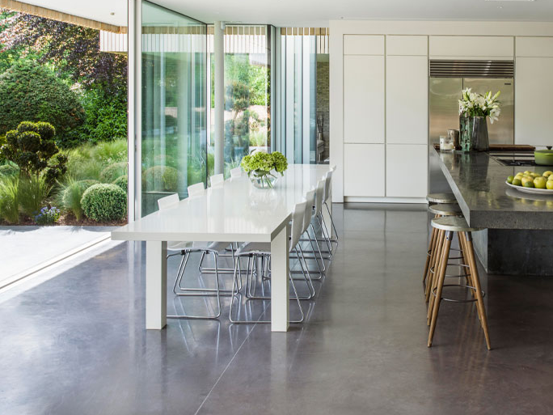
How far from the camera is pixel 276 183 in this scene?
7.12 metres

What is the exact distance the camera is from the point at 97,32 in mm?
11892

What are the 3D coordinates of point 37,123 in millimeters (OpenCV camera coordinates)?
(-3383, -1191, 10999)

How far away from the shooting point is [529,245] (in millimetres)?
6422

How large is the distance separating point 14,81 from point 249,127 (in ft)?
11.7

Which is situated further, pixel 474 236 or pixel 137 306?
pixel 474 236

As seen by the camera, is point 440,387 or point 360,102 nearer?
point 440,387

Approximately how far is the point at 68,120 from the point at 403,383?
28.9ft

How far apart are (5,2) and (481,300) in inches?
257

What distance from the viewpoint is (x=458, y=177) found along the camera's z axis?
5526 mm

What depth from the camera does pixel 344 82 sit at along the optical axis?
11.4 metres

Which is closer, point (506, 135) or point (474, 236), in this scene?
point (474, 236)

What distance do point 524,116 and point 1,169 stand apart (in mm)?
7305

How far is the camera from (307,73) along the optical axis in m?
12.3

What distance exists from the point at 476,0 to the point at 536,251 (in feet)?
12.2

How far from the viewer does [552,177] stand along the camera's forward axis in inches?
179

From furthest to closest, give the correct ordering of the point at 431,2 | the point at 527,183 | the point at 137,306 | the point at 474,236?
the point at 431,2, the point at 474,236, the point at 137,306, the point at 527,183

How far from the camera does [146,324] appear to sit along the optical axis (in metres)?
5.02

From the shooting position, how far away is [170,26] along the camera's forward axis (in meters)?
9.61

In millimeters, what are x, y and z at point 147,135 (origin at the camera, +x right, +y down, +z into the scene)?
(-1462, -817, 8769)

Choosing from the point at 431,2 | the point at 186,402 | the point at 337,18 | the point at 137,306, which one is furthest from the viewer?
the point at 337,18

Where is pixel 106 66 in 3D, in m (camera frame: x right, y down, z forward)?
(-2.64, -2.18, 12.01)

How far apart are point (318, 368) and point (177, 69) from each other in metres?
6.30
